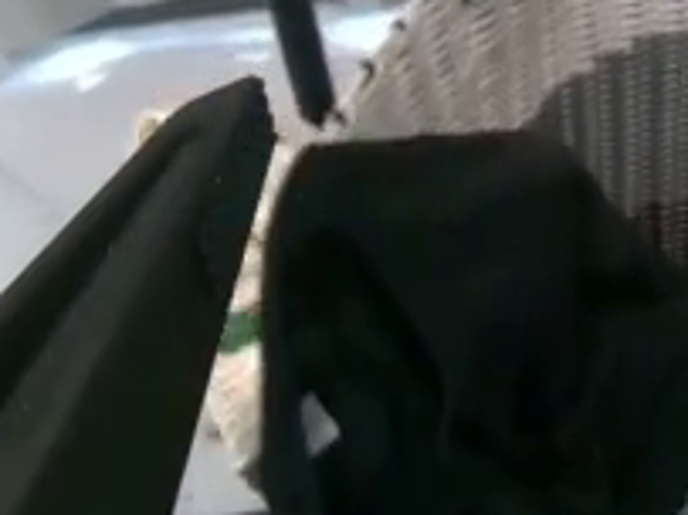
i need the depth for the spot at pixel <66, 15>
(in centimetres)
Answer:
Looks like 138.0 centimetres.
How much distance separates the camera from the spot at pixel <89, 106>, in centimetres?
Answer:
129.9 centimetres from the camera.
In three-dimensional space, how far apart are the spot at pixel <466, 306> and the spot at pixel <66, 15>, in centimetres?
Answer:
I get 115.0 centimetres.
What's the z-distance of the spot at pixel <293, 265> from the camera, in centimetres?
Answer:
Maybe 33.2 centimetres.
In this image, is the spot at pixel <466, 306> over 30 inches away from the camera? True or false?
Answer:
false
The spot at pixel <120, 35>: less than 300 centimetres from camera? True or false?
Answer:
true
